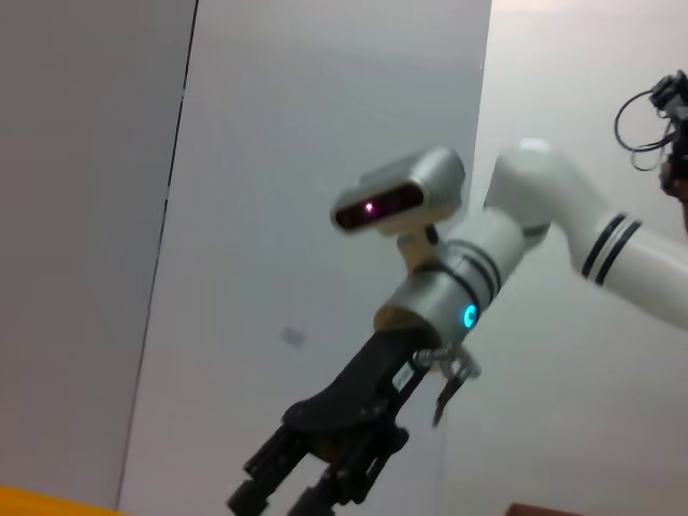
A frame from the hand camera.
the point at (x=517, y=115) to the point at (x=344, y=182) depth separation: 93.6 cm
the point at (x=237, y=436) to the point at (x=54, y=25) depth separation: 23.6 cm
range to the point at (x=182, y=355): 88.0 cm
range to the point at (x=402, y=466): 83.9 cm
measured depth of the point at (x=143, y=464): 87.2 cm
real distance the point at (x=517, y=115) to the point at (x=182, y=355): 128.7 cm
